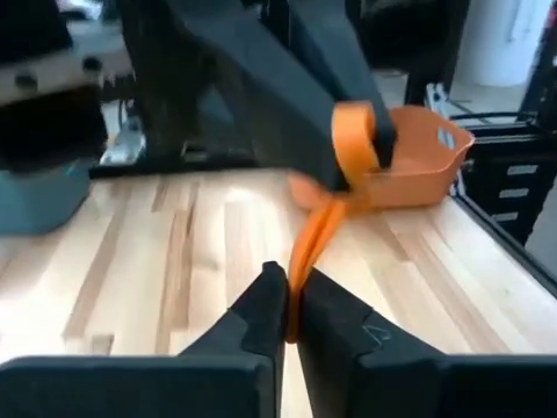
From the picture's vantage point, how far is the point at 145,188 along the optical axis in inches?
19.05

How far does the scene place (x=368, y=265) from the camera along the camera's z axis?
35.9 centimetres

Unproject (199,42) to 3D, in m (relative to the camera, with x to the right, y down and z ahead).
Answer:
(-0.020, -0.042, 0.094)

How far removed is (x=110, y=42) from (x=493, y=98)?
4100mm

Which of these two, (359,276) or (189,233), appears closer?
(359,276)

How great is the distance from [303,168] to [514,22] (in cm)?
428.0

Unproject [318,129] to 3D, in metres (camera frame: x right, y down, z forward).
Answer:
(0.008, -0.016, 0.076)

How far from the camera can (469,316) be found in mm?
307

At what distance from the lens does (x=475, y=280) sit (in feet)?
1.125

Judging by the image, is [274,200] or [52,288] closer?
[52,288]

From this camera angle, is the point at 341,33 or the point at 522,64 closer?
the point at 341,33

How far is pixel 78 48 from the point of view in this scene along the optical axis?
0.388ft

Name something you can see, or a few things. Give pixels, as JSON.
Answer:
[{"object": "orange rubber band", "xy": [316, 232]}]

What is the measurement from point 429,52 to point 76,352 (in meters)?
0.296

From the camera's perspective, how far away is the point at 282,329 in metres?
0.073

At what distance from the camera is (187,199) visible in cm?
46.1

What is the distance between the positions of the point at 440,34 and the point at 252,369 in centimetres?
16.8

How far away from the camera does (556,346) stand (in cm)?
28.3
